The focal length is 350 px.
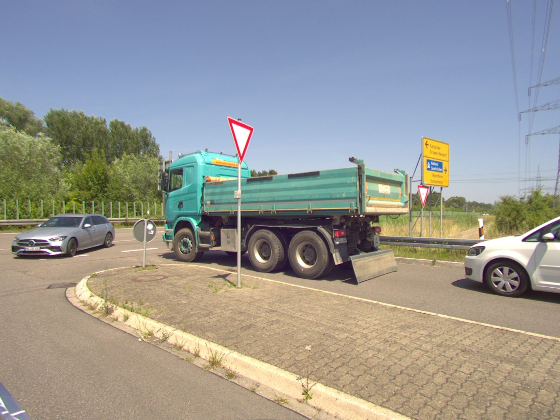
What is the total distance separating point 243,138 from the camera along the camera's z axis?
6.41 metres

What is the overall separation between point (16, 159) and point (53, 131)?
4432cm

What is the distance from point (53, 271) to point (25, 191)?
1838cm

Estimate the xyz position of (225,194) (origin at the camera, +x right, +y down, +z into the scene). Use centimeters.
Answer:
(-149, -40, 956)

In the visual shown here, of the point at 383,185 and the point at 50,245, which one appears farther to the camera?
the point at 50,245

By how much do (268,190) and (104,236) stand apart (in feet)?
30.7

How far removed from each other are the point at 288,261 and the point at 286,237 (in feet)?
1.96

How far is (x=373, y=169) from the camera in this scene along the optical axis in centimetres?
742

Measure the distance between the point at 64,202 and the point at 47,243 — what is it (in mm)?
16795

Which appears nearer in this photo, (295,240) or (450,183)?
(295,240)

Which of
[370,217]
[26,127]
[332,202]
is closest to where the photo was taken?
[332,202]

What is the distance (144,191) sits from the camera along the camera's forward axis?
1277 inches

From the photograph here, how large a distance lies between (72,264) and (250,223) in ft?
18.5

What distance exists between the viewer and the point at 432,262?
1000 centimetres

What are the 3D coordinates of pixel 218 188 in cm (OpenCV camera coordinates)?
(-172, -60, 973)

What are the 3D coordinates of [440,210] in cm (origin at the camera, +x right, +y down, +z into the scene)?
(580, 2, 1283)

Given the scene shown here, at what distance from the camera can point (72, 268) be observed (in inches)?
370

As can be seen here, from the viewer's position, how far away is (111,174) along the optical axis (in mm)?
32163

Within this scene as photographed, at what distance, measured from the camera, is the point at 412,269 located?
9435mm

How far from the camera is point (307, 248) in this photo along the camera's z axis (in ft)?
26.7

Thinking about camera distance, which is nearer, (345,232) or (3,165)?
(345,232)

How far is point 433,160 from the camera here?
483 inches

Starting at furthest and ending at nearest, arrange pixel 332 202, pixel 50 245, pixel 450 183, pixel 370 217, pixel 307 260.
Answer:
pixel 450 183 > pixel 50 245 > pixel 370 217 > pixel 307 260 > pixel 332 202
